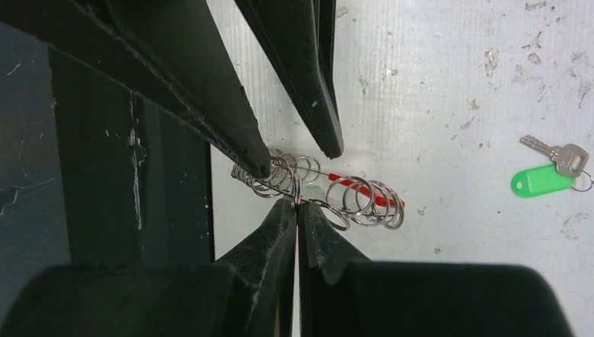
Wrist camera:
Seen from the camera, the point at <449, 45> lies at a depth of 25.4 cm.
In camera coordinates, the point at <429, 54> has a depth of 25.6 cm.
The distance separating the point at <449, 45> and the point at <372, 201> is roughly 13.7 cm.
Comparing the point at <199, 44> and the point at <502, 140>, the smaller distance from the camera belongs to the point at <199, 44>.
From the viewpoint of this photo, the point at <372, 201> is 27.8 cm away.
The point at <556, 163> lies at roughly 25.8 cm from the camera.
